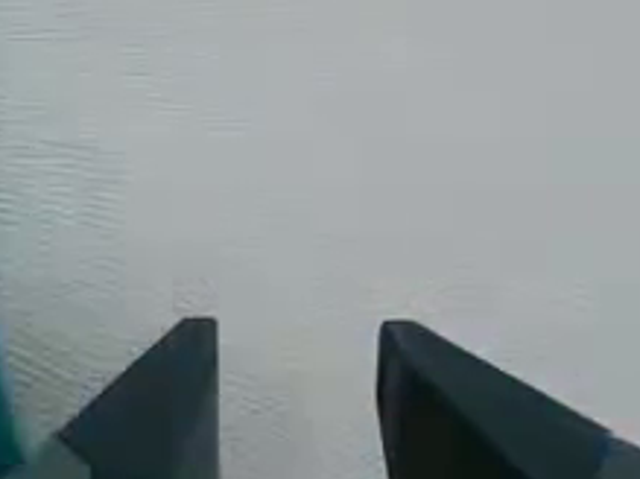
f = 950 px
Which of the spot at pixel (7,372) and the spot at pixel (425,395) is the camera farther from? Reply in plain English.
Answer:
From the camera's viewpoint, the farther of the spot at pixel (7,372) and the spot at pixel (425,395) is the spot at pixel (7,372).
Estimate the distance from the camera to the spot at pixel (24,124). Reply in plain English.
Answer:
The depth of the spot at pixel (24,124) is 5.5 inches.
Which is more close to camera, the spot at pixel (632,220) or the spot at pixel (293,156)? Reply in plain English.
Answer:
Weighing the spot at pixel (632,220) against the spot at pixel (293,156) for camera distance, the nearer is the spot at pixel (293,156).
